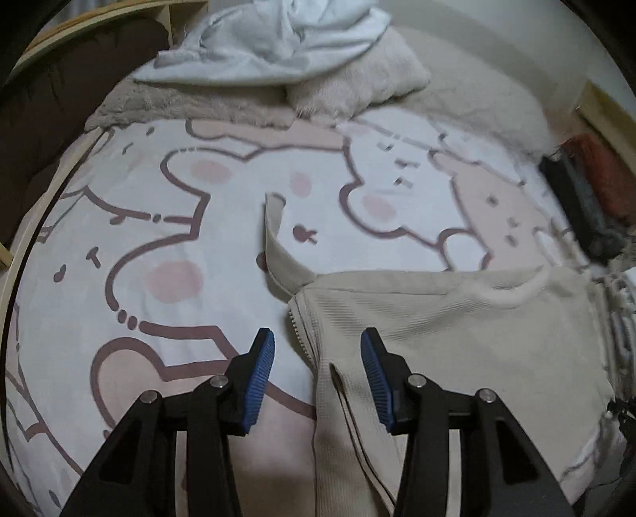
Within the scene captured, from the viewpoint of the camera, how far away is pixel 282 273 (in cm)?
21.5

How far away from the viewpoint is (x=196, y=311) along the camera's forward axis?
18.9 centimetres

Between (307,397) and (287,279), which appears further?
(287,279)

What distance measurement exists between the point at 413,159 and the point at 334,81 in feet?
0.65

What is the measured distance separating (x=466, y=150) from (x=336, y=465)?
0.58 m

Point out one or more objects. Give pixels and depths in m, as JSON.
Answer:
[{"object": "beige waffle-knit garment", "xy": [445, 318], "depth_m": 0.207}, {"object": "fluffy pillow", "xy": [370, 80], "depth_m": 0.356}, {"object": "bedsheet", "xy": [159, 247], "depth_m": 0.213}]

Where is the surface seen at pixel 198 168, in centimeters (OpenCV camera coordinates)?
(-15.9, -14.0, 28.0)

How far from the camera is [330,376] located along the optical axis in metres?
0.15

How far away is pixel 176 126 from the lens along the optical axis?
31.2cm

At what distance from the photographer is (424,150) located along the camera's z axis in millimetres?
373

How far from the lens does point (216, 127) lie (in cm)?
32.6

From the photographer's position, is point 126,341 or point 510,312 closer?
point 126,341

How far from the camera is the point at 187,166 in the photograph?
27.8 centimetres

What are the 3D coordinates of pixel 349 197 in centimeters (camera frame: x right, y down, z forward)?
(4.2, -9.1, 28.9)

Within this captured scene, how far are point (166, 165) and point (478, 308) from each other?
43.4cm

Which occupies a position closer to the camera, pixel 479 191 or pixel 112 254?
pixel 112 254

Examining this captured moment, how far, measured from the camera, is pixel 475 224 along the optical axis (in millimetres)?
294

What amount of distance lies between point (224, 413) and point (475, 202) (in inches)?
16.27
